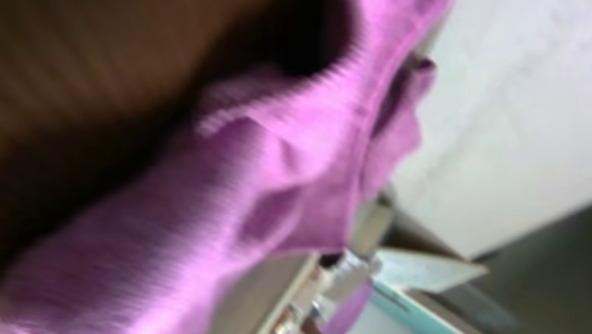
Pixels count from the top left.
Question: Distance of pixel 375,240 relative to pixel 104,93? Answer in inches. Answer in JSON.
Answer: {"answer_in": 51.8}

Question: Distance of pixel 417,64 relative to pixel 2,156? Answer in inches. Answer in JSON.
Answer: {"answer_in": 22.7}

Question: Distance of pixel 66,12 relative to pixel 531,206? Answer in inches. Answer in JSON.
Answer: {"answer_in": 42.7}

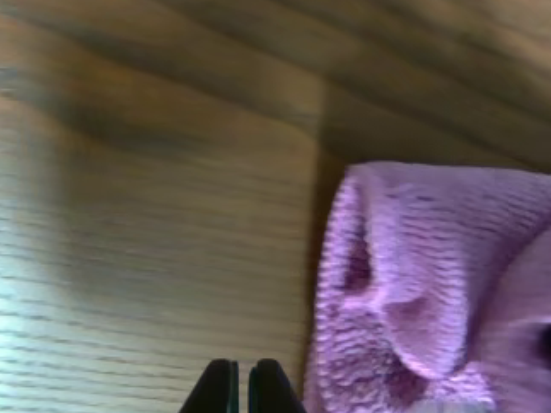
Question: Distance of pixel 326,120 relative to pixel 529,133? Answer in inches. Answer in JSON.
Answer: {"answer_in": 2.7}

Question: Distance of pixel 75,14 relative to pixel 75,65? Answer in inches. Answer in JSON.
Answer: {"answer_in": 0.5}

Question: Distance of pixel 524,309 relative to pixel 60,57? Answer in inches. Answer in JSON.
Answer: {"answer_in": 5.1}

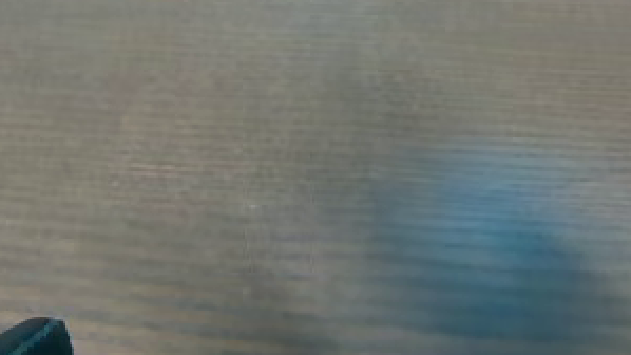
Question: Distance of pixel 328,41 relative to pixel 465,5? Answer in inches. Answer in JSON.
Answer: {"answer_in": 2.4}

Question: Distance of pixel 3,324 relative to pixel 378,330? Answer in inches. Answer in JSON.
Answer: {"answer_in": 4.5}

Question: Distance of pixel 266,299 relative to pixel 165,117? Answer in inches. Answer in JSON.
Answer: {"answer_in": 3.3}

